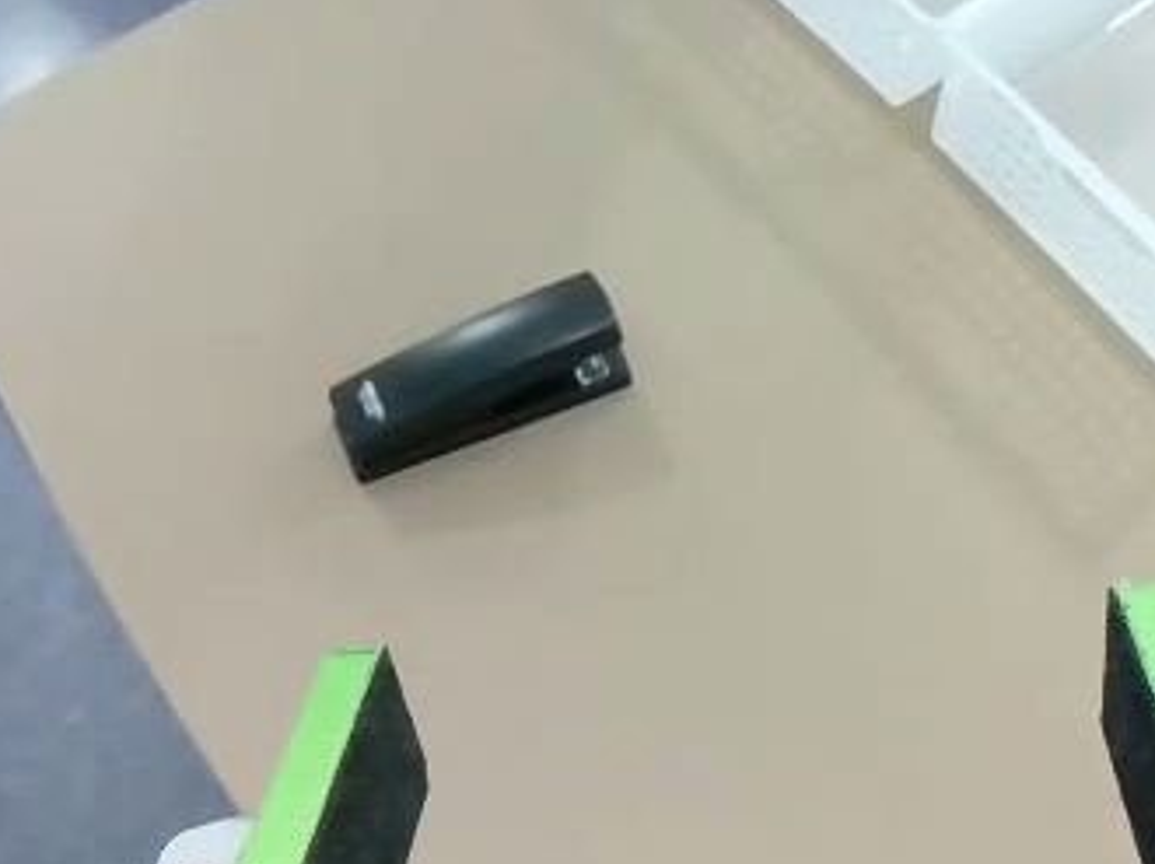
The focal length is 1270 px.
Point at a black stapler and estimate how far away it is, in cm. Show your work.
Location: (481, 376)
Opposite edges: (341, 433), (617, 323)
Size in pixels = √((617 − 341)² + (433 − 323)²) = 297 px
Real size ≈ 11.4 cm
Distance = focal length × real size / size in pixels = 1270 × 11.4 / 297 = 48.7 cm
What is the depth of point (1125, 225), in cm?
51.1
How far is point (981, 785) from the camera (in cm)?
45.3
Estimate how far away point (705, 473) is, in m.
0.511
